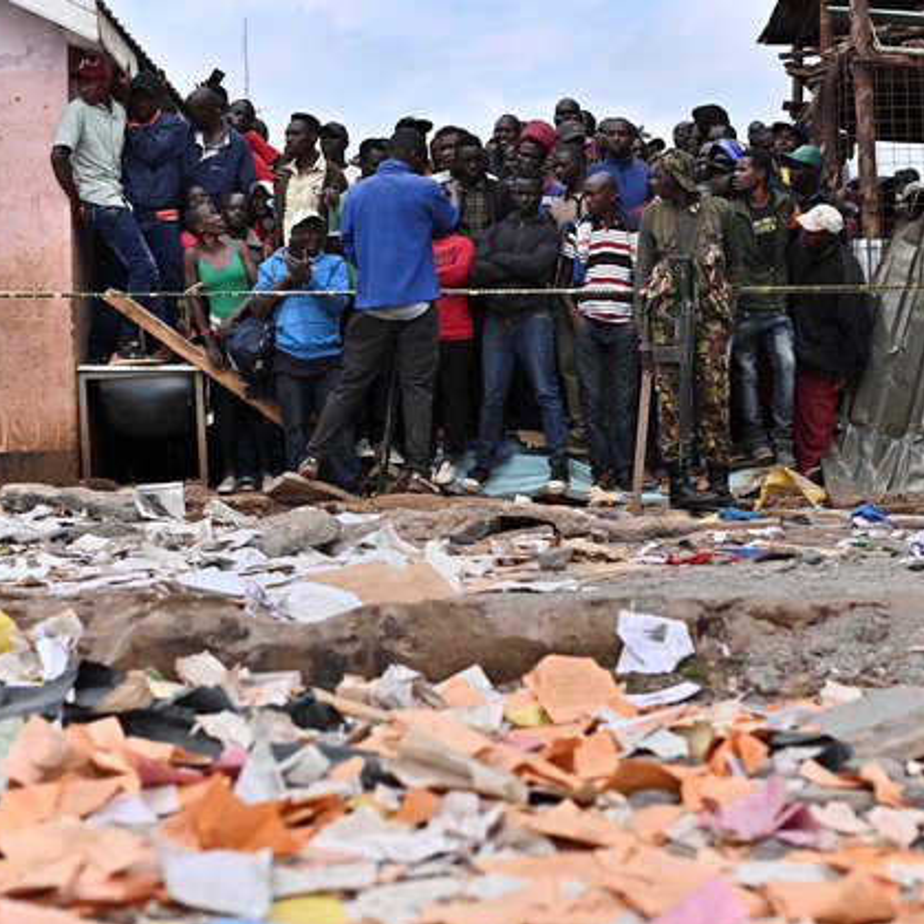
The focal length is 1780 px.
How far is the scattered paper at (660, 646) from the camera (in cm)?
576.6
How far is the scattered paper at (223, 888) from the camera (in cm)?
365.0
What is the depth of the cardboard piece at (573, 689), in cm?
541.0
